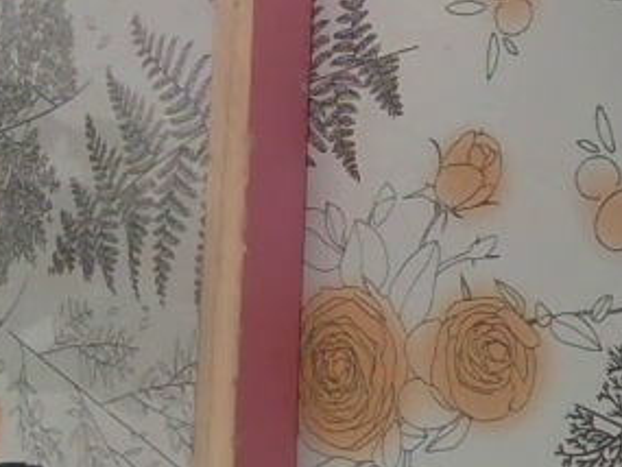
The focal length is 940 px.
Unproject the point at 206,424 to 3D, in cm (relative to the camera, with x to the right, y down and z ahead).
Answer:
(-2.5, 4.6, 23.4)

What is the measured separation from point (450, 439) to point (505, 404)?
16mm

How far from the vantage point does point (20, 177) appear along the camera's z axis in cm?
34.3

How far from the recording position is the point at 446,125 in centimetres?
20.9

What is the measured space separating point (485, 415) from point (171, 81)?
0.14 metres

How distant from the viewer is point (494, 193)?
0.20m

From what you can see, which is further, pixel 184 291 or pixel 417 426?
pixel 184 291

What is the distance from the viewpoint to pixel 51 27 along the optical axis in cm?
33.7

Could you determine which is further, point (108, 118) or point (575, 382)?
point (108, 118)

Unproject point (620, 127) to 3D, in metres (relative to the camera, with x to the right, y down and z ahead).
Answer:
(0.061, -0.021, 0.179)

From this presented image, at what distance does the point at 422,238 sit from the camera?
21.2 centimetres

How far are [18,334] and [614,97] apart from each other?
0.23 meters

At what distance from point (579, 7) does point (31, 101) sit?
219 mm

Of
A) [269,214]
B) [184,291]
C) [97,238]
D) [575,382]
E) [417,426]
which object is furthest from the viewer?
[97,238]

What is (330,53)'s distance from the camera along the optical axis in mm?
237

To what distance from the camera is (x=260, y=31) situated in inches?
9.23

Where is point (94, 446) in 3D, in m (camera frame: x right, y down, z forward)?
(-0.065, 0.064, 0.296)

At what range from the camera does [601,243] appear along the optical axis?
0.18m

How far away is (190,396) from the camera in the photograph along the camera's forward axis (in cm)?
26.5

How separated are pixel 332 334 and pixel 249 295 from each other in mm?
22

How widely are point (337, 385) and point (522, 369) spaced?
0.05 meters

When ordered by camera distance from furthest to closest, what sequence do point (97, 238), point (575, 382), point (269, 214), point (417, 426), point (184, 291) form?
point (97, 238) → point (184, 291) → point (269, 214) → point (417, 426) → point (575, 382)
